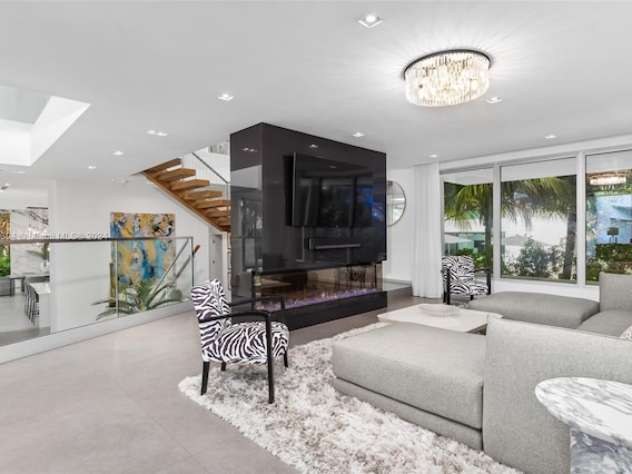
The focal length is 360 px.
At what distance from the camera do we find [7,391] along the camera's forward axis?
9.72 ft

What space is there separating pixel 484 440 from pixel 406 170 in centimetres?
642

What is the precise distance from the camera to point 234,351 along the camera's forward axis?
271cm

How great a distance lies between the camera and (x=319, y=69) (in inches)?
116

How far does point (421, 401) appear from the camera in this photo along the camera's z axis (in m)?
2.17

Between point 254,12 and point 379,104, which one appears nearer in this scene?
point 254,12

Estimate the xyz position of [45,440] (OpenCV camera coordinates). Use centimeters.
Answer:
(-166, 124, 224)

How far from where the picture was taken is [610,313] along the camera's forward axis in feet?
11.6

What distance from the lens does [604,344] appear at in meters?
1.55

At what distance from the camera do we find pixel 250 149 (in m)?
4.49

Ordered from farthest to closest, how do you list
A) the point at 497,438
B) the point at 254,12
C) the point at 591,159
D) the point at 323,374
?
1. the point at 591,159
2. the point at 323,374
3. the point at 254,12
4. the point at 497,438

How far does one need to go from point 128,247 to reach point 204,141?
194cm

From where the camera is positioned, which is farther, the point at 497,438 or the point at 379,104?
the point at 379,104

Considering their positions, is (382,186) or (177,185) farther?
(177,185)

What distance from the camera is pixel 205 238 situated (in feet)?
31.9

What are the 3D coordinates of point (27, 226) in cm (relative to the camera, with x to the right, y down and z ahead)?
(-984, -36, 1247)

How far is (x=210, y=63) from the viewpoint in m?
2.84

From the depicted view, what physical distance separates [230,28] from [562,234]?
575cm

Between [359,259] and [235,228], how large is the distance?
2.12 m

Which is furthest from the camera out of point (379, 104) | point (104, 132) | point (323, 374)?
point (104, 132)

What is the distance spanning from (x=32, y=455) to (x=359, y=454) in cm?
186

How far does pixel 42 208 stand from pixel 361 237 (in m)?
11.5

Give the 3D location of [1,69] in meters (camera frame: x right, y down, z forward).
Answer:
(-2.42, -1.29, 2.82)
